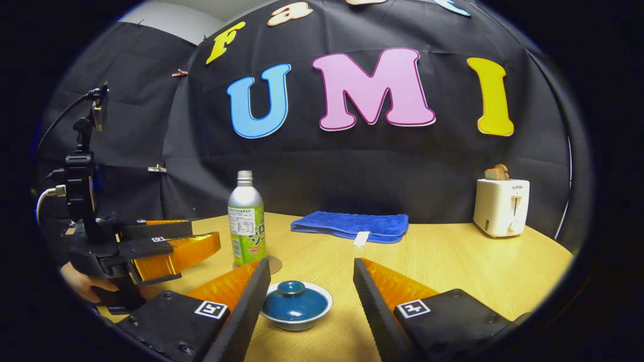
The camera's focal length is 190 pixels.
In three-dimensional space, how far apart are point [410, 199] and point [362, 152]? (in cm) Round it. Write numbers in words.

Twenty-three centimetres

Which has more distance from the camera: point [416, 58] or point [264, 255]?

Point [416, 58]

What's farther from the viewpoint: point [202, 110] or point [246, 197]?

Point [202, 110]

Going by depth from the camera, is point [286, 145] the nearer one relative to point [410, 199]?

No

Tell me the distance between the camera and point [362, 152]. (in cm) Round it. Write numbers in words.

Fifty-eight centimetres

Calculate the distance from point [202, 110] to point [286, 145]. (in cm) Round it. Write numbers in words.

Sixty-six centimetres

